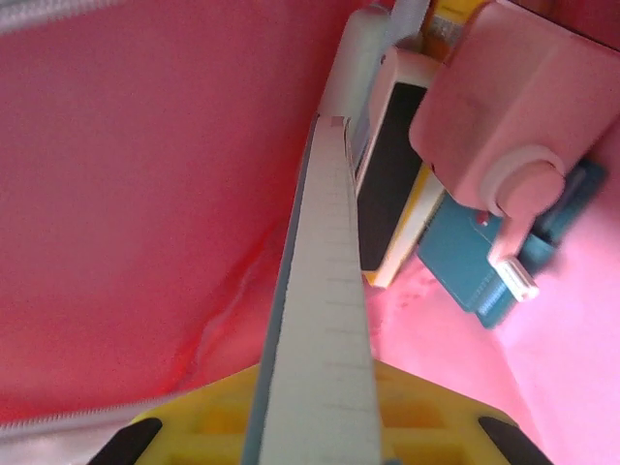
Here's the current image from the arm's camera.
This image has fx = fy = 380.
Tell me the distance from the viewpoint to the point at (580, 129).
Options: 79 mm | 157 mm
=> 157 mm
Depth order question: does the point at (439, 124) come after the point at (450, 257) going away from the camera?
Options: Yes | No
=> No
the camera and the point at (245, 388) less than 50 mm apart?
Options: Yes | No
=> No
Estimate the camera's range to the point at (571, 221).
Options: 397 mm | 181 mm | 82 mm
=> 181 mm
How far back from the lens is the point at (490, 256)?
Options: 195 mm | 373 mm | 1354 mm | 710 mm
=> 195 mm
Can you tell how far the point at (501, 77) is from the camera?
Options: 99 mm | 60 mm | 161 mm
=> 161 mm
